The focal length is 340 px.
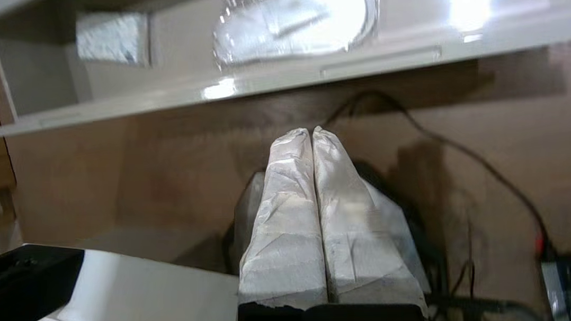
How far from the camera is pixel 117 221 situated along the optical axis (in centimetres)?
153.3

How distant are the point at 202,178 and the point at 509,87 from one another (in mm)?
983

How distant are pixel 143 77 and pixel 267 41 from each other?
34.7 centimetres

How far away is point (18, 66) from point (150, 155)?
63.7 centimetres

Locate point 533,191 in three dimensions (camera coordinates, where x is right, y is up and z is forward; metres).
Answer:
(0.594, -0.074, 0.813)

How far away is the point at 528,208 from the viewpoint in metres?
0.824

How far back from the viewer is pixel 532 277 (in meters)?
0.852

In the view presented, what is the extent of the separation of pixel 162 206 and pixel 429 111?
1.063 meters

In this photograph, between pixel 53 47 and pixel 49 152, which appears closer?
pixel 53 47

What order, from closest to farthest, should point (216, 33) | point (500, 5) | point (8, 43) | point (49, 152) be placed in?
1. point (500, 5)
2. point (216, 33)
3. point (8, 43)
4. point (49, 152)

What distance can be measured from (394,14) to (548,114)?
0.513 metres

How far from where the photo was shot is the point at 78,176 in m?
1.604

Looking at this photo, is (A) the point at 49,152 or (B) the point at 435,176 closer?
(B) the point at 435,176

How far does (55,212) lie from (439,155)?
1.849 meters

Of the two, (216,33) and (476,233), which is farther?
(476,233)

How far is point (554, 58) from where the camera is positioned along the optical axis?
0.743 metres

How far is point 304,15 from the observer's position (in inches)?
21.06

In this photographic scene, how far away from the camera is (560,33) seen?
287 millimetres

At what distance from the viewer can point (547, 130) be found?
2.545ft

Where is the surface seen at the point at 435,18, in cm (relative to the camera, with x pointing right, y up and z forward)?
(21.7, 20.5, 49.2)

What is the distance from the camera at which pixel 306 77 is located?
38.3 centimetres

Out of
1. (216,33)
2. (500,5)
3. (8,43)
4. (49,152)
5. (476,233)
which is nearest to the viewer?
(500,5)

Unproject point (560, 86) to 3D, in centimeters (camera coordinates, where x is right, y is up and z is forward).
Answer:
(60.6, 16.4, 74.9)
